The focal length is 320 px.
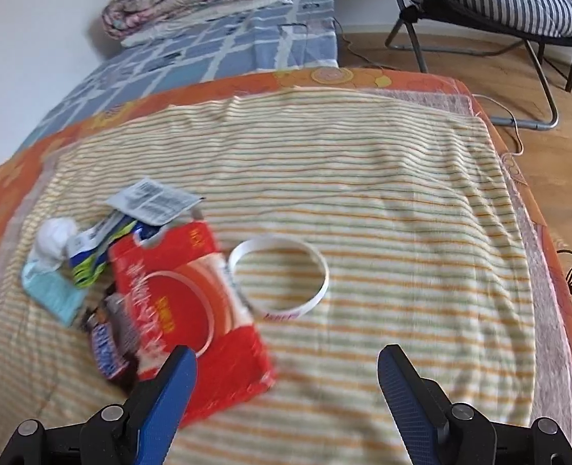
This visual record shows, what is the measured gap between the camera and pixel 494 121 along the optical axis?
777 millimetres

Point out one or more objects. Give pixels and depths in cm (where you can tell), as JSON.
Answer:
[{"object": "white ring", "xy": [279, 280]}, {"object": "red box", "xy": [186, 306], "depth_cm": 19.2}]

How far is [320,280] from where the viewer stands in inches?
8.31

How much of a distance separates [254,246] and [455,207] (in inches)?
6.40

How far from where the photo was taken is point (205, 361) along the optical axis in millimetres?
169

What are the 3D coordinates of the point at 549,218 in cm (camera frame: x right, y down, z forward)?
(61.8, -5.4, 55.4)

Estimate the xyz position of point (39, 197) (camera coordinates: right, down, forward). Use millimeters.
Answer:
(-363, -63, 363)

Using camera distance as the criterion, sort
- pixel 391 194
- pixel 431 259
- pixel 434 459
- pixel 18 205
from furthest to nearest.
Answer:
pixel 18 205 > pixel 391 194 > pixel 431 259 > pixel 434 459

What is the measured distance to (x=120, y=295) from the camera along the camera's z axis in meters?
0.201

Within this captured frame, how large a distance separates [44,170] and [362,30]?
1.587 metres

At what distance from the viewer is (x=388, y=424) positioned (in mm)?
144

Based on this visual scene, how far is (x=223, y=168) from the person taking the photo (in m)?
0.297

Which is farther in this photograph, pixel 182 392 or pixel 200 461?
pixel 200 461

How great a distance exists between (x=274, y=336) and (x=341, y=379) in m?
0.050

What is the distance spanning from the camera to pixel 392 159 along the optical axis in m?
0.268

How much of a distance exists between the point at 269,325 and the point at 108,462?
6.00 inches

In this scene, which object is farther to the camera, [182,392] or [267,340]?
[267,340]

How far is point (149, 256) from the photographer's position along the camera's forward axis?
8.58 inches
